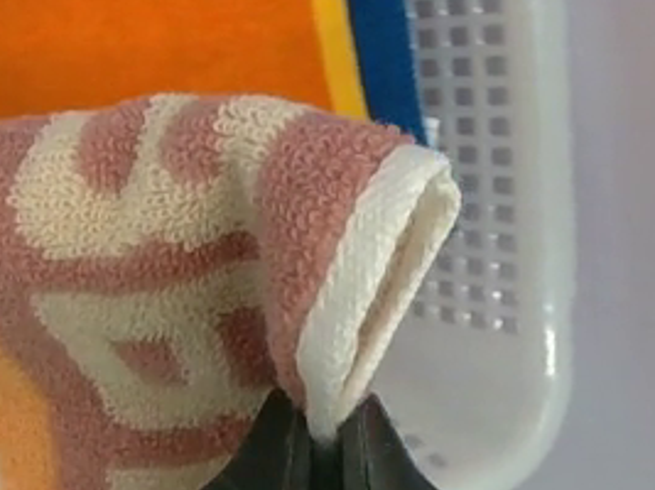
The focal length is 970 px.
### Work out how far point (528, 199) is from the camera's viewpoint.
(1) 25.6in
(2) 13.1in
2

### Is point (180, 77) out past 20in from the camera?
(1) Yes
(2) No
2

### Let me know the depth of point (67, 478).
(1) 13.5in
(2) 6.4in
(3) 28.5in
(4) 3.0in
2

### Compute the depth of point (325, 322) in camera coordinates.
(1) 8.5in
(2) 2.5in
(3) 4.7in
3

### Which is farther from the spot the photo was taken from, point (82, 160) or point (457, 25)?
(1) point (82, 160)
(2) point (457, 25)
2

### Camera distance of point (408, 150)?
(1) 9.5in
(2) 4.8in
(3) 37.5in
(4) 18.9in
2

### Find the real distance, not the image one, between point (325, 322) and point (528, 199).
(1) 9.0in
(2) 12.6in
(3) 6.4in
1

